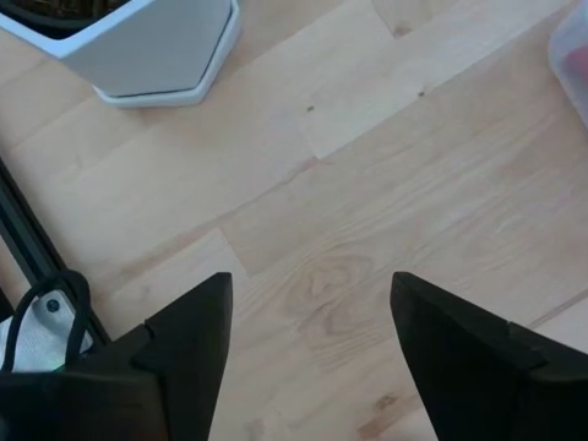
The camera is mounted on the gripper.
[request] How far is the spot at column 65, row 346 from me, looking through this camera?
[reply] 280 millimetres
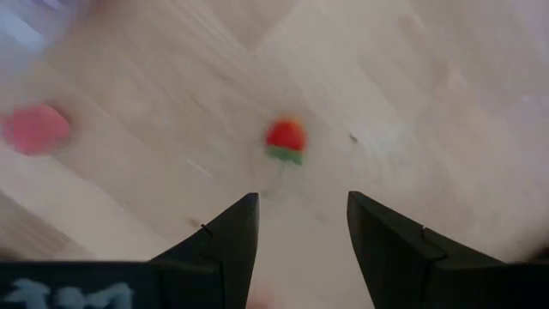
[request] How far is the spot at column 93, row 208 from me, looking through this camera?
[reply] 197 millimetres
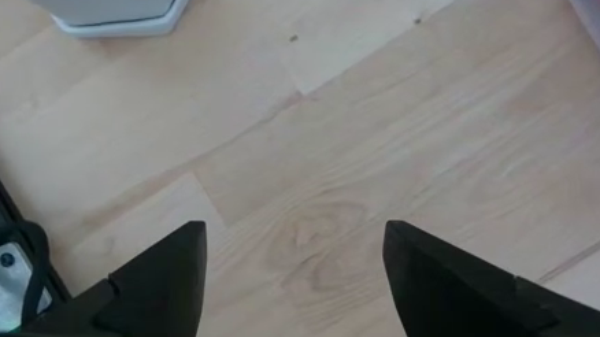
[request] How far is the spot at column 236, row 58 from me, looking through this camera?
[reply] 302 millimetres
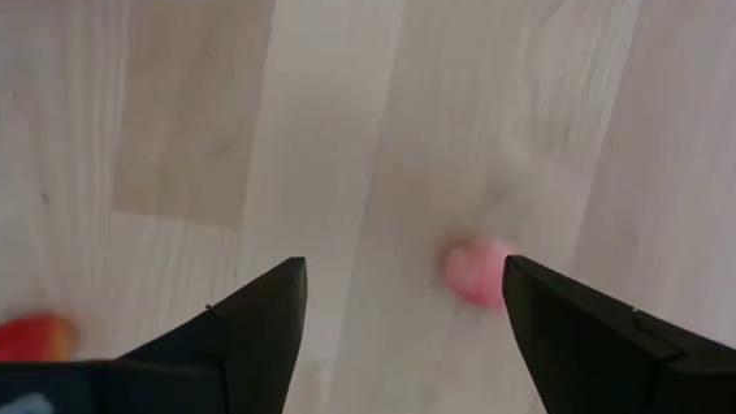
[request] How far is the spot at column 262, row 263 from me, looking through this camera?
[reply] 166 millimetres
